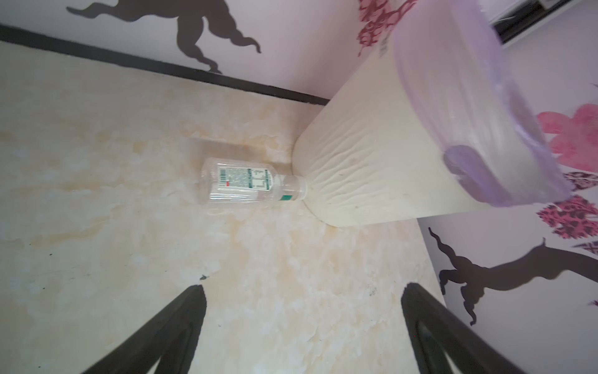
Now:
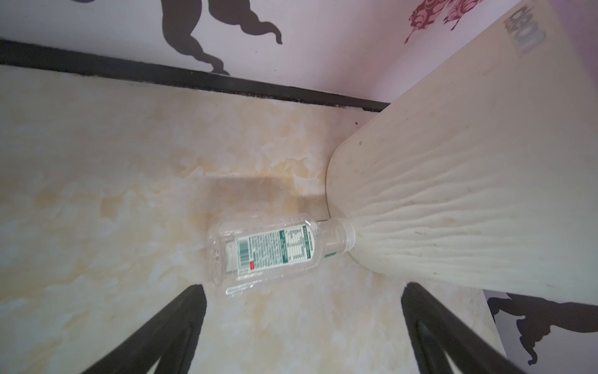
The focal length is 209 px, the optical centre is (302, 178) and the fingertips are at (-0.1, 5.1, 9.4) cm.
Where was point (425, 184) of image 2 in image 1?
[341, 140]
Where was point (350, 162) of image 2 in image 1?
[306, 136]
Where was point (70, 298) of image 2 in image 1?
[114, 195]
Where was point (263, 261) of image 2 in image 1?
[235, 183]
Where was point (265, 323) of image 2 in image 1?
[238, 238]
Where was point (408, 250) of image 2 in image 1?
[338, 190]
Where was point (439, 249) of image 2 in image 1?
[352, 183]
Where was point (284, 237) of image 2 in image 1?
[250, 172]
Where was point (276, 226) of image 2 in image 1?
[246, 166]
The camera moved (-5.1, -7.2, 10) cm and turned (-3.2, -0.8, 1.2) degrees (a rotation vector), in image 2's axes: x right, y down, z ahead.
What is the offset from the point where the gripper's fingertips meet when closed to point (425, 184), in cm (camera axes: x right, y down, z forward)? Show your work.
Match in image 1: (341, 140)
Lens distortion: small
Without the rotation = (341, 140) rotated by (3.2, 0.8, -1.2) degrees = (344, 127)
Parallax in x = 344 - 425 = -81 px
Pixels from centre = 344 - 302 = 42 px
Depth = (focal length · move right - pixels from centre · move ahead) / parallax = (209 · (-5.1) - 42 · 10) / (-81) = (-1065.9 - 420) / (-81) = -1485.9 / (-81) = 18.3 cm
Right of the camera = (x - centre x) · depth / focal length = (425 - 302) · 18.3 / 209 = 10.8 cm
Down from the camera = (y - centre y) · depth / focal length = (184 - 178) · 18.3 / 209 = 0.5 cm
From the fingertips = (right, down, depth) - fingertips = (10.8, 0.5, 18.3) - (-0.1, 5.1, 9.4) = (10.9, -4.6, 8.9) cm
Between the fingers? no
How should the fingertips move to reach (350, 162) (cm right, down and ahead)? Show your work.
Match in image 1: (306, 136)
Lens distortion: small
Without the rotation = (306, 136) rotated by (3.2, 0.8, -1.2) degrees = (308, 124)
Parallax in x = 308 - 350 = -42 px
Pixels from centre = 308 - 302 = 6 px
Depth = (focal length · move right - pixels from centre · move ahead) / parallax = (209 · (-5.1) - 6 · 10) / (-42) = (-1065.9 - 60) / (-42) = -1125.9 / (-42) = 26.8 cm
Right of the camera ≈ 6.2 cm
Down from the camera ≈ -1.9 cm
From the fingertips = (right, down, depth) - fingertips = (6.2, -1.9, 26.8) - (-0.1, 5.1, 9.4) = (6.3, -7.0, 17.4) cm
Between the fingers? no
